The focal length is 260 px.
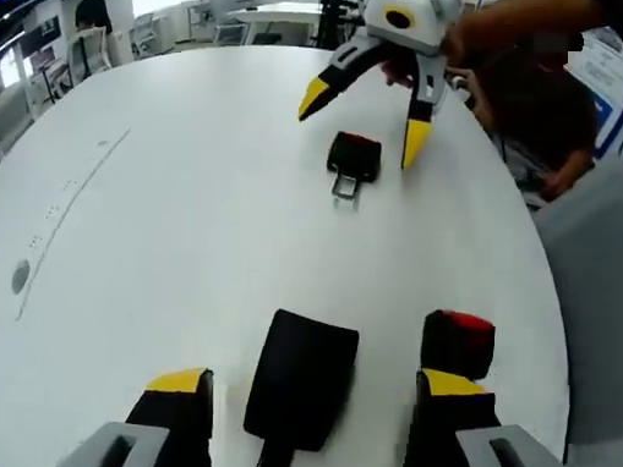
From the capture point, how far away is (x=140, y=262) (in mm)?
176

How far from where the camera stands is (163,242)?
0.620 feet

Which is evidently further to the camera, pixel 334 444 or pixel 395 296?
pixel 395 296

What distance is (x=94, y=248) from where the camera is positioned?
17.7 cm

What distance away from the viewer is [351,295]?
0.589ft

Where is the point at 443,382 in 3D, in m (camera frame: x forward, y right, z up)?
(0.085, 0.055, -0.061)

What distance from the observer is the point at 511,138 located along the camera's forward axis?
660 mm

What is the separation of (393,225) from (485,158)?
24.4 cm

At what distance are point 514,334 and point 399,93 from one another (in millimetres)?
424

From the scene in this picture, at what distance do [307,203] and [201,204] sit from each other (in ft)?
0.311

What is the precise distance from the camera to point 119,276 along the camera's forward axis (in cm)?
16.7

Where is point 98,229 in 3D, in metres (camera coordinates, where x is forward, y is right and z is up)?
(0.190, -0.207, 0.008)

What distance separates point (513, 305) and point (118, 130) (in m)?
0.544

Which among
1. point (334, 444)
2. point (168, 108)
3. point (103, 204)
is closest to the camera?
point (334, 444)

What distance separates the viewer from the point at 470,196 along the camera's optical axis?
259mm

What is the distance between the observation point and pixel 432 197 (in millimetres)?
248

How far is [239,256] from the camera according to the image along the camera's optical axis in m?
0.189

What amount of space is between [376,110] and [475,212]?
207 mm

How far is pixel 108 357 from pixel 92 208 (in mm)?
164

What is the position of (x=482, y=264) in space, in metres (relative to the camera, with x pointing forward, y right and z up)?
(0.206, 0.162, -0.027)

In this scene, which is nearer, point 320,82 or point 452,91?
point 320,82

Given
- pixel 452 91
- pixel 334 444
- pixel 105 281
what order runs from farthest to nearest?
pixel 452 91 → pixel 105 281 → pixel 334 444

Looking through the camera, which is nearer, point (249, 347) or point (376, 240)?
point (249, 347)
